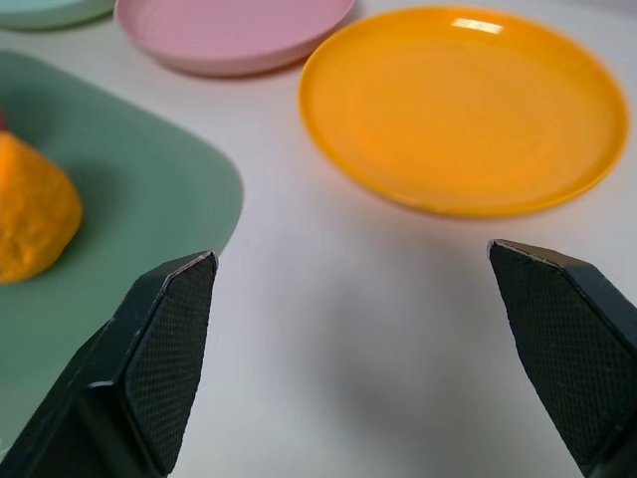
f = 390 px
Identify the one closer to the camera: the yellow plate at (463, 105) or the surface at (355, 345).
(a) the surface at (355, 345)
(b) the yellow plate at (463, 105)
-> a
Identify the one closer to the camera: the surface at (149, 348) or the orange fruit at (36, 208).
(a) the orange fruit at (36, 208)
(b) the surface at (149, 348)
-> b
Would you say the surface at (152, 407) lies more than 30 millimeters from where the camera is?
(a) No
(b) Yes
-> b
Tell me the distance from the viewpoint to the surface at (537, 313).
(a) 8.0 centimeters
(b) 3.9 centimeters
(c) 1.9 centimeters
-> a
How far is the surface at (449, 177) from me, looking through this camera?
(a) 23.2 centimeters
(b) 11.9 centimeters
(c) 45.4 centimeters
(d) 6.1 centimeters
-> a
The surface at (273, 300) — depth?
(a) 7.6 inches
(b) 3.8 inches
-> a
